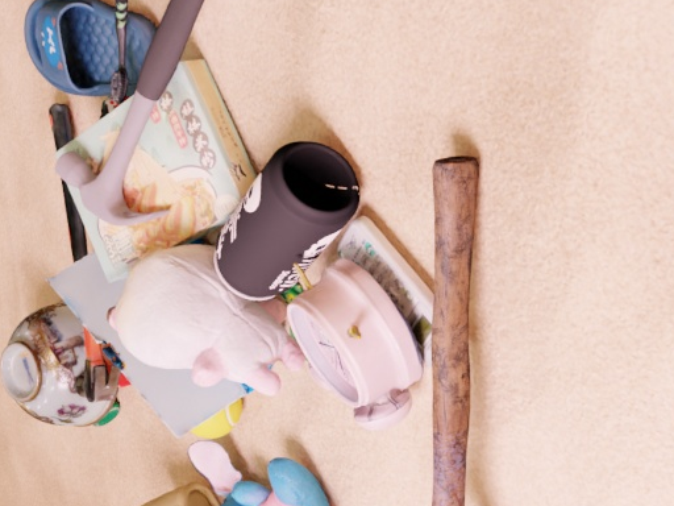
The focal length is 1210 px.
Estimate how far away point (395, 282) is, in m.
0.95
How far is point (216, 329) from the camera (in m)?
1.03
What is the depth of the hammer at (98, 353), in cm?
133.7
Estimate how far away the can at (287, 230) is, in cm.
100.7
